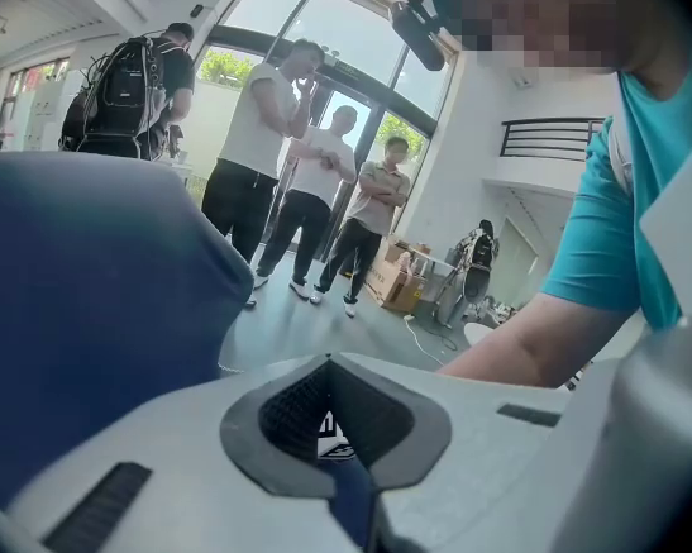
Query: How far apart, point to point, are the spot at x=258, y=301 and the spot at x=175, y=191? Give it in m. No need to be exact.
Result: About 1.3m
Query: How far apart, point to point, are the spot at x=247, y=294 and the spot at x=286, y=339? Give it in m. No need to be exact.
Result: About 1.0m
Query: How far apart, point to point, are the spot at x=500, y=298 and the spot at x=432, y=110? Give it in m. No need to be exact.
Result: About 5.0m
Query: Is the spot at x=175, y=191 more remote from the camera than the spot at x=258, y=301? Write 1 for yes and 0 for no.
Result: 0
